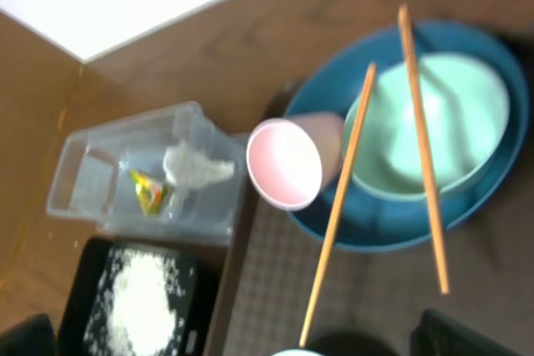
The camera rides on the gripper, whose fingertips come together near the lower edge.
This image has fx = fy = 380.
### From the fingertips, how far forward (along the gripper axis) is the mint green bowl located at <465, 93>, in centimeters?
23.3 centimetres

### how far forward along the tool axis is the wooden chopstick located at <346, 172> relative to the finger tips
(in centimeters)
21.9 centimetres

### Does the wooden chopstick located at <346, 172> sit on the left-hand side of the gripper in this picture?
Nope

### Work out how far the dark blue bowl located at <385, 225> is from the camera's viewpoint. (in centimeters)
32.9 centimetres

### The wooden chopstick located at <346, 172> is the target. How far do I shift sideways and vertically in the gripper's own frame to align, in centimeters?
9.4 centimetres to the right and 3.1 centimetres down

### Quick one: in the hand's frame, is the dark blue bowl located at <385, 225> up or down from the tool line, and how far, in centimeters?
8.0 centimetres down

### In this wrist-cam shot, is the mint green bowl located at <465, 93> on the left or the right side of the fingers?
Right

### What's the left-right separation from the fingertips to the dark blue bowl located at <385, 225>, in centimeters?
13.6 centimetres to the right

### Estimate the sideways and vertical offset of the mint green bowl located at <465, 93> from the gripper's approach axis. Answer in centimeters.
18.5 centimetres to the right and 3.0 centimetres up

